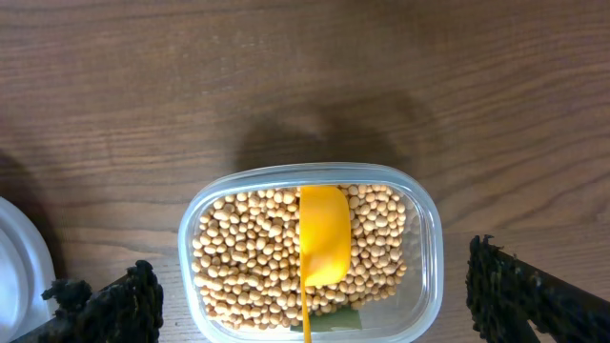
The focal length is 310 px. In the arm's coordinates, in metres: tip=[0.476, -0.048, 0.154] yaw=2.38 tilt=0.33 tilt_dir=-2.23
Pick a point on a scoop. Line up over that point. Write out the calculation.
Scoop: at (325, 233)
Where the gripper would land: (308, 209)
Offset right in the picture: about 0.011 m
Offset up in the picture: about -0.016 m
Picture right, in the arm's axes = (cos(yaw), sin(yaw)) = (cos(2.38), sin(2.38)) = (-0.724, 0.690)
Picture up, in the arm's axes = (-sin(yaw), cos(yaw)) = (-0.690, -0.724)
Move = offset right * picture right + offset up * picture up = 0.011 * (-0.724, 0.690) + (-0.016) * (-0.690, -0.724) = (0.003, 0.019) m
Target = tip + move = (0.476, -0.048) + (0.003, 0.019) = (0.479, -0.029) m
Length of the move = sqrt(0.003^2 + 0.019^2) = 0.019 m
Lined up before the move (within 0.02 m)? 0.019 < 0.02, so yes
